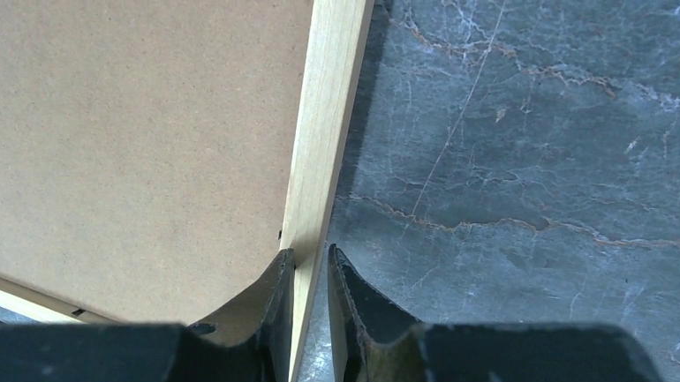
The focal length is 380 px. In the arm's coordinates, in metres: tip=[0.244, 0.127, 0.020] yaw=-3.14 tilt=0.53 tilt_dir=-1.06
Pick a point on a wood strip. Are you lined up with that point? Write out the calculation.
Wood strip: pixel (305, 229)
Spot straight below the gripper: (312, 253)
Error right in the picture ≈ -0.003 m
Error up in the picture ≈ 0.010 m
Picture right, in the arm's axes = (cos(yaw), sin(yaw)) = (cos(-3.14), sin(-3.14)) = (-1.000, -0.002)
Picture up, in the arm's axes = (-sin(yaw), cos(yaw)) = (0.002, -1.000)
Move = error right · picture right + error up · picture up = -0.003 · (-1.000, -0.002) + 0.010 · (0.002, -1.000) = (0.003, -0.010) m
Goal = tip + move = (0.244, 0.127) + (0.003, -0.010) = (0.247, 0.117) m
Distance to move = √(0.003² + (-0.010)²) = 0.010 m
Lined up (within 0.02 m)? 0.010 < 0.02, so yes
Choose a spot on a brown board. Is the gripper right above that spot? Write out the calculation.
Brown board: pixel (123, 101)
Spot straight below the gripper: (312, 253)
Error right in the picture ≈ -0.082 m
Error up in the picture ≈ 0.055 m
Picture right, in the arm's axes = (cos(yaw), sin(yaw)) = (cos(-3.14), sin(-3.14)) = (-1.000, -0.002)
Picture up, in the arm's axes = (-sin(yaw), cos(yaw)) = (0.002, -1.000)
Move = error right · picture right + error up · picture up = -0.082 · (-1.000, -0.002) + 0.055 · (0.002, -1.000) = (0.082, -0.055) m
Goal = tip + move = (0.244, 0.127) + (0.082, -0.055) = (0.326, 0.072) m
Distance to move = √(0.082² + (-0.055)²) = 0.099 m
Lined up (within 0.02 m)? 0.099 ≥ 0.02, so no
